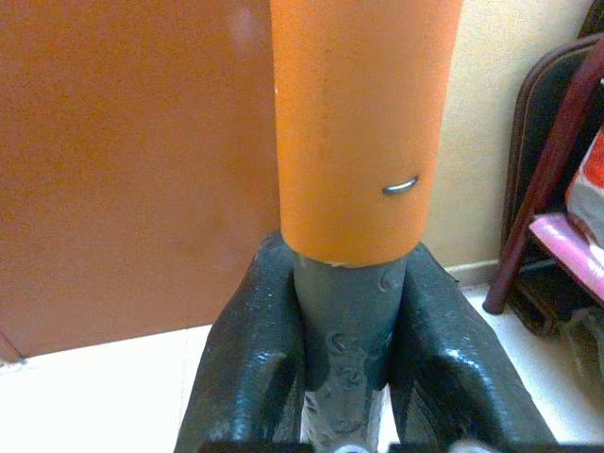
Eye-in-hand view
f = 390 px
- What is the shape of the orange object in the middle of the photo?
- It is roughly cylindrical, like a tube.
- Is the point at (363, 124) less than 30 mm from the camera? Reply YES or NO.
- NO
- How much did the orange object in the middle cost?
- Can't tell from the photo.
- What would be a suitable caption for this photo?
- An orange object with a dark grey lower part stands upright between black gripper fingers in a room with a pale floor.
